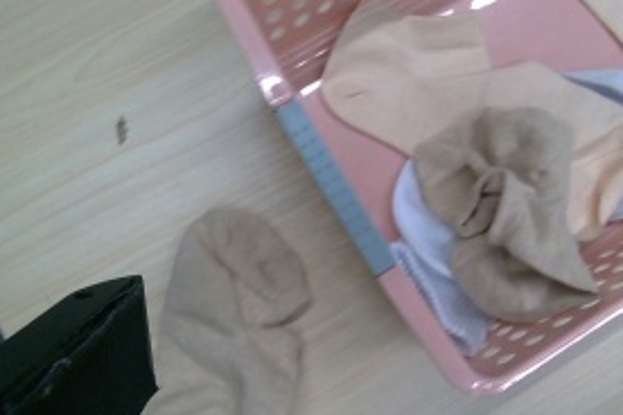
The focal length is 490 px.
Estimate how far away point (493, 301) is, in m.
0.24
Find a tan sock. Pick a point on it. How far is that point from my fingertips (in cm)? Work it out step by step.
Where the fingertips would meet: pixel (384, 301), depth ≈ 11.4 cm
Tan sock: pixel (493, 163), depth ≈ 24.9 cm
Forward = object depth - fingertip depth = 24.9 - 11.4 = 13.5 cm
Right of the fingertips ≈ 6.7 cm
Down from the fingertips ≈ -6.1 cm
Total distance = sqrt(forward^2 + right^2 + down^2) = sqrt(13.5^2 + 6.7^2 + (-6.1)^2) = 16.3 cm
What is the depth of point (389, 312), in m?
0.28
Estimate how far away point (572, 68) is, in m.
0.29
